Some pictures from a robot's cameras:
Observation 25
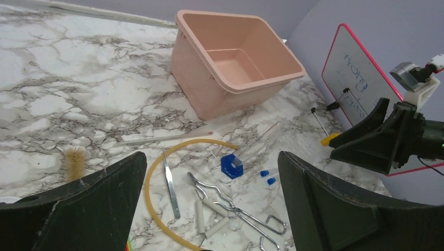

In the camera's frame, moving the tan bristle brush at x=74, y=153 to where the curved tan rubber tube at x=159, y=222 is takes 122 millimetres to the right, 113 millimetres down and 21 millimetres forward.
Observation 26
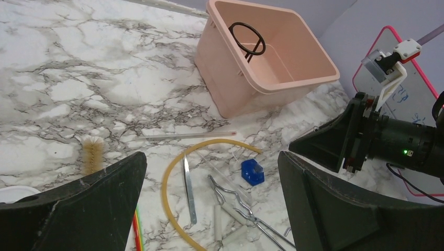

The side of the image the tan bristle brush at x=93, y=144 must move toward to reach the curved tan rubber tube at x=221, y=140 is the right.
